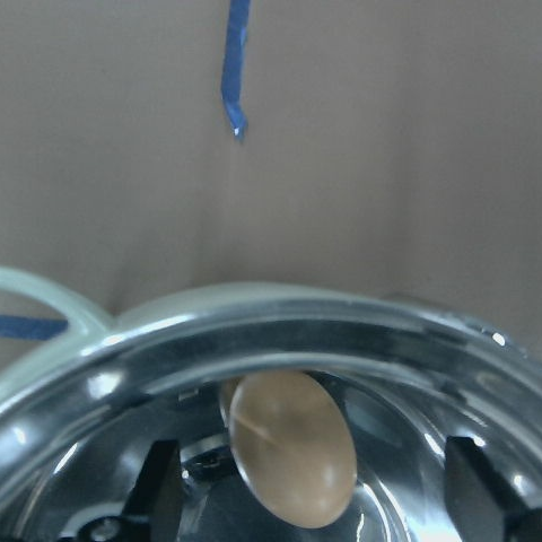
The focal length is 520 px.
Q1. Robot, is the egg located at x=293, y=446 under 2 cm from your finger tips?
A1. no

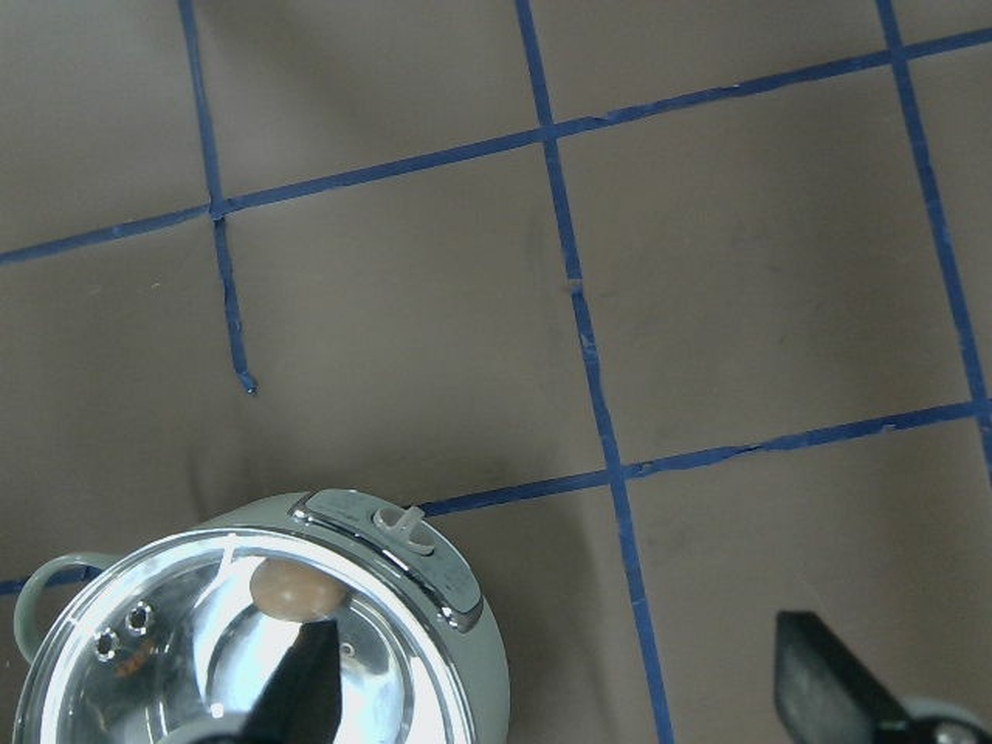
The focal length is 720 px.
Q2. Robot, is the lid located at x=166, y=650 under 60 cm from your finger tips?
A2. yes

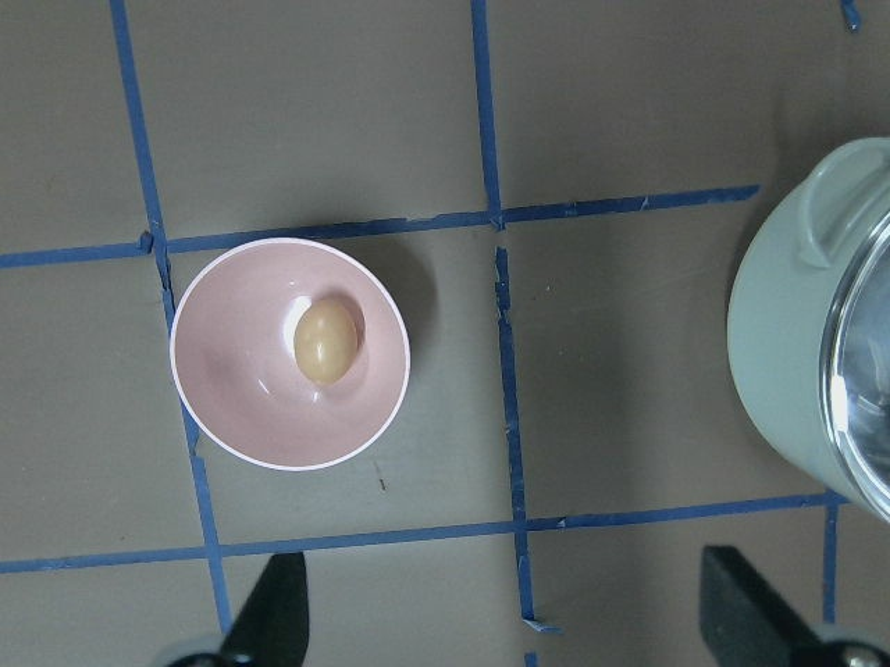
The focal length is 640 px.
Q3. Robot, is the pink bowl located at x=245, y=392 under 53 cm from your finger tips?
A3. yes

